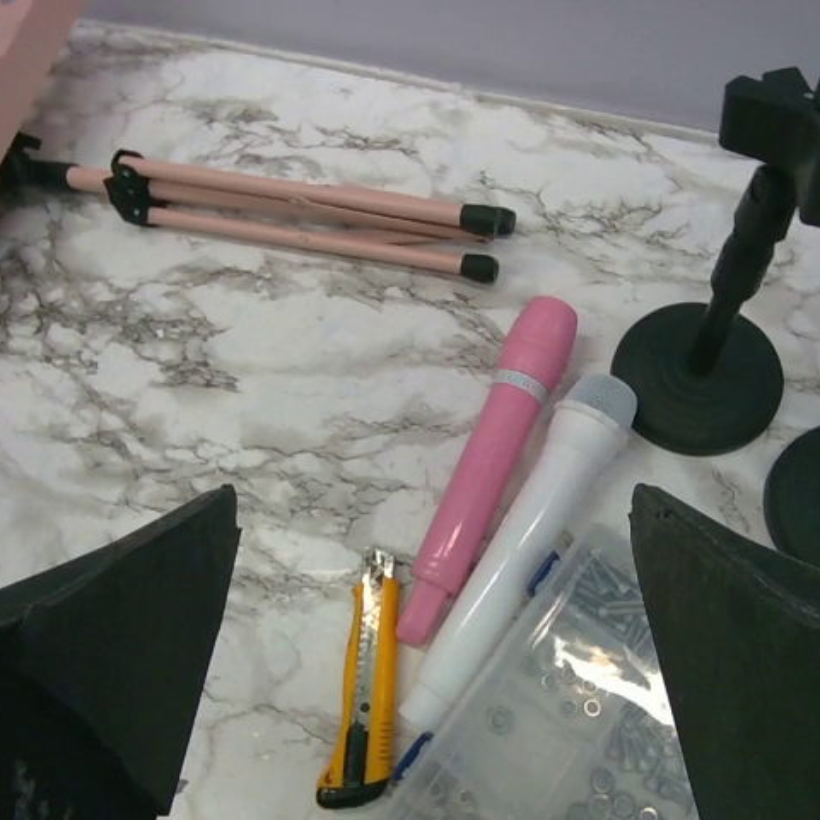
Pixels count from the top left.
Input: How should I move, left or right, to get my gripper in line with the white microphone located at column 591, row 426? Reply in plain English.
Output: Relative to my fingers, the white microphone located at column 591, row 426 is on my right.
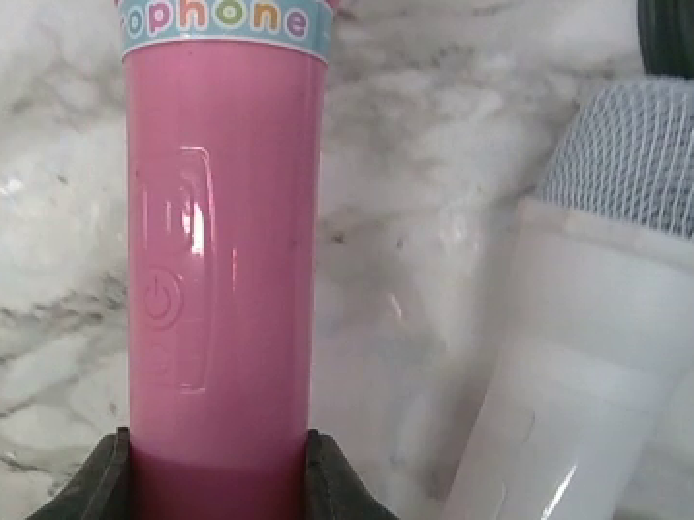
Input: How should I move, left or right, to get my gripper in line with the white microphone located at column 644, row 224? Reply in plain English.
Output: Relative to my fingers, the white microphone located at column 644, row 224 is on my right.
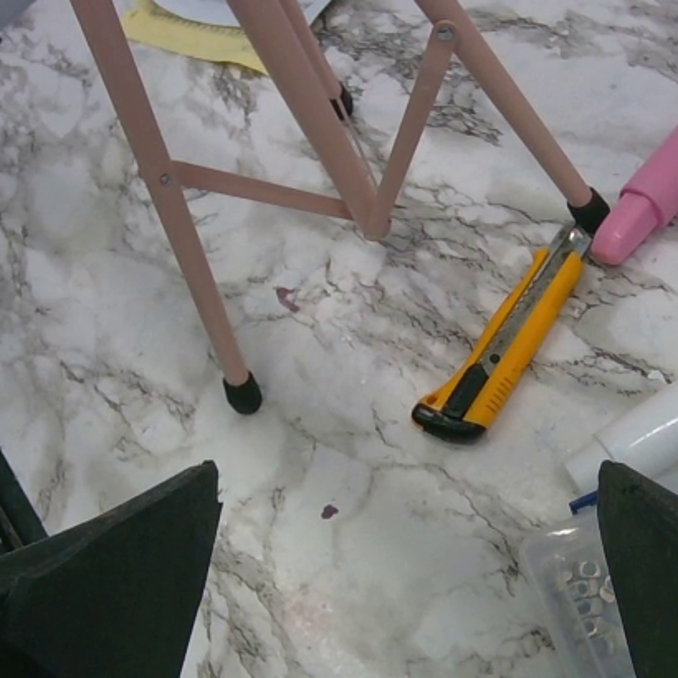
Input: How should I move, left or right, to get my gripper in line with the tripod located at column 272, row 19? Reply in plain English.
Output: Relative to my fingers, the tripod located at column 272, row 19 is on my left.
